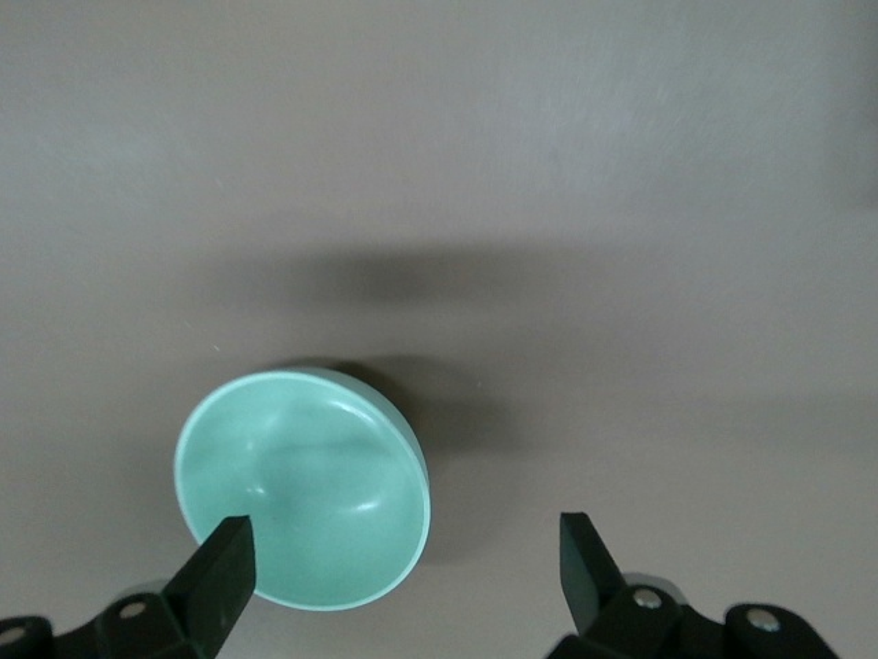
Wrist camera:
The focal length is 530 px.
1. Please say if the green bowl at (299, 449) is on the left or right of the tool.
left
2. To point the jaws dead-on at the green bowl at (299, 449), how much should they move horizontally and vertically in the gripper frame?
70 millimetres left, 24 millimetres down
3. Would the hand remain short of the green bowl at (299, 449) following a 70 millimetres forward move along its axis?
yes
